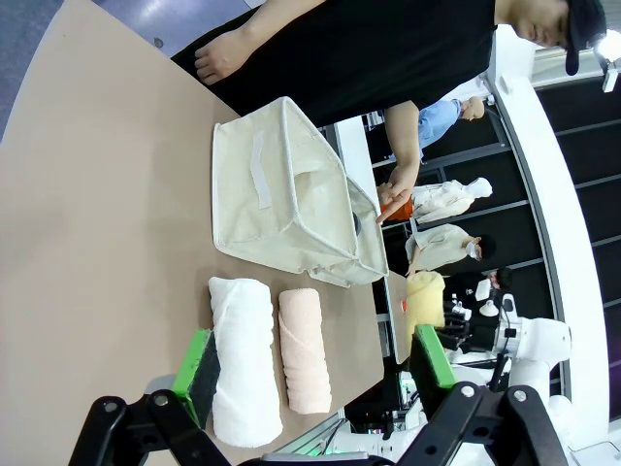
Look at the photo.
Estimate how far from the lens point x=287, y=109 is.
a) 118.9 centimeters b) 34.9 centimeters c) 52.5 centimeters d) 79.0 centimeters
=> c
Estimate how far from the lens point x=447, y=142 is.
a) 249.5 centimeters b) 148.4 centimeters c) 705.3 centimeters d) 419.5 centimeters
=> d
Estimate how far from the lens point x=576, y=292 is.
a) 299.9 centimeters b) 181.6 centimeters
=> a
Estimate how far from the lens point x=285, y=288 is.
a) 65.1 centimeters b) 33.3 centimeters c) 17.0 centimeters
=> a
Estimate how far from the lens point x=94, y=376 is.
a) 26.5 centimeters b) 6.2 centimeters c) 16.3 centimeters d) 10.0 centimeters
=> a
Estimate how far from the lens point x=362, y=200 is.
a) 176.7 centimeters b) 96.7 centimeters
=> b
